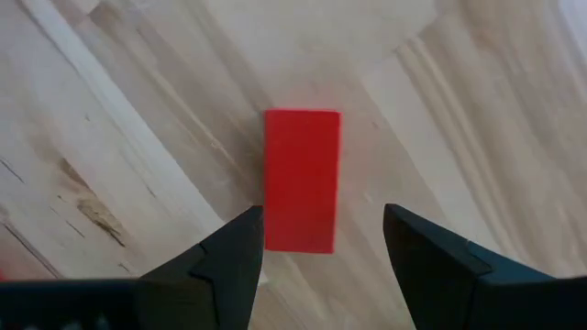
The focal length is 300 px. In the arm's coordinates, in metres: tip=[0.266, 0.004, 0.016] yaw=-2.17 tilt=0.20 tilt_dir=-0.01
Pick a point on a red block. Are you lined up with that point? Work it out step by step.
Red block: at (303, 131)
Spot straight below the gripper: (328, 203)
Error right in the picture ~ -0.010 m
Error up in the picture ~ 0.029 m
Picture right, in the arm's axes = (cos(yaw), sin(yaw)) = (cos(-2.17), sin(-2.17)) = (-0.564, -0.826)
Picture up, in the arm's axes = (-sin(yaw), cos(yaw)) = (0.826, -0.564)
Move = error right * picture right + error up * picture up = -0.010 * (-0.564, -0.826) + 0.029 * (0.826, -0.564) = (0.030, -0.008) m
New position = tip + move = (0.266, 0.004) + (0.030, -0.008) = (0.296, -0.004) m
Length of the move = sqrt(0.030**2 + (-0.008)**2) = 0.031 m
Lined up (within 0.02 m)? 0.031 >= 0.02, so no
